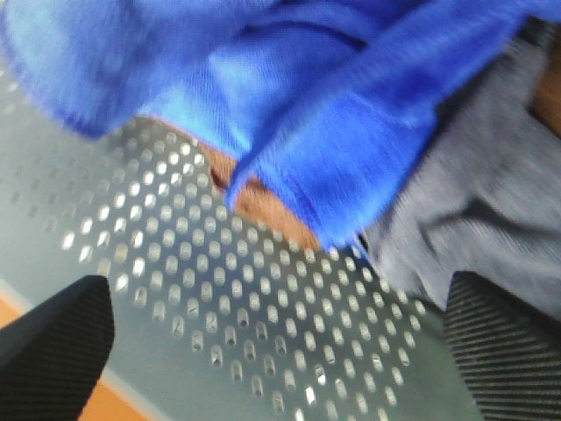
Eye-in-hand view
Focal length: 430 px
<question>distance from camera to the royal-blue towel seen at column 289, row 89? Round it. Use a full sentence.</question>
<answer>The royal-blue towel seen at column 289, row 89 has a depth from the camera of 16 cm.</answer>
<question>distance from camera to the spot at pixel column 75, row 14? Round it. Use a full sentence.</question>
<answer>The spot at pixel column 75, row 14 has a depth from the camera of 13 cm.</answer>
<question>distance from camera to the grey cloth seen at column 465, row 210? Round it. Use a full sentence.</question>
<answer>The grey cloth seen at column 465, row 210 has a depth from the camera of 17 cm.</answer>
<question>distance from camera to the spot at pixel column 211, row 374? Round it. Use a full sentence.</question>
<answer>The spot at pixel column 211, row 374 has a depth from the camera of 17 cm.</answer>
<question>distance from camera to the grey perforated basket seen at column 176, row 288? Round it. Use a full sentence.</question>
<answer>The grey perforated basket seen at column 176, row 288 has a depth from the camera of 19 cm.</answer>
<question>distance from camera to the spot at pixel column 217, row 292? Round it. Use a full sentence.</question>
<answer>The spot at pixel column 217, row 292 has a depth from the camera of 20 cm.</answer>
